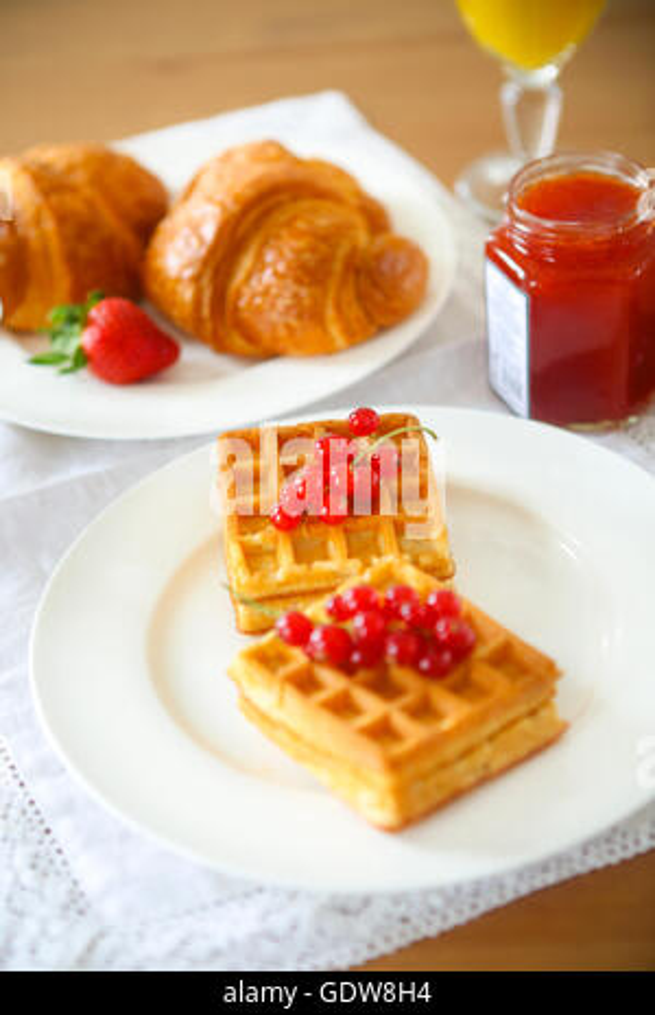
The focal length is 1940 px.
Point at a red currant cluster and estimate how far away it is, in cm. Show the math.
Location: (385, 631)
Opposite edges: (276, 629), (474, 631)
Size in pixels = sqrt((474 - 276)^2 + (631 - 629)^2) = 198 px
Physical size: about 7.1 cm
Distance from the camera = focal length * physical size / size in pixels = 1940 * 7.1 / 198 = 69.6 cm
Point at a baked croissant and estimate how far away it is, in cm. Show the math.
Location: (280, 258)
Opposite edges: (151, 241), (426, 276)
Size in pixels = sqrt((426 - 151)^2 + (276 - 241)^2) = 277 px
Physical size: about 12.7 cm
Distance from the camera = focal length * physical size / size in pixels = 1940 * 12.7 / 277 = 88.9 cm
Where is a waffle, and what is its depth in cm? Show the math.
Location: (405, 714)
Opposite edges: (243, 710), (557, 714)
Size in pixels = sqrt((557 - 243)^2 + (714 - 710)^2) = 314 px
Physical size: about 11.0 cm
Distance from the camera = focal length * physical size / size in pixels = 1940 * 11.0 / 314 = 68.0 cm
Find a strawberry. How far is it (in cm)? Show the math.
Location: (108, 341)
Opposite edges: (49, 332), (177, 350)
Size in pixels = sqrt((177 - 49)^2 + (350 - 332)^2) = 129 px
Physical size: about 5.9 cm
Distance from the camera = focal length * physical size / size in pixels = 1940 * 5.9 / 129 = 88.7 cm
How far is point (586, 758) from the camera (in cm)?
67.9
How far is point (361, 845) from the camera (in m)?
0.660
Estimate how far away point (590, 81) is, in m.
1.088
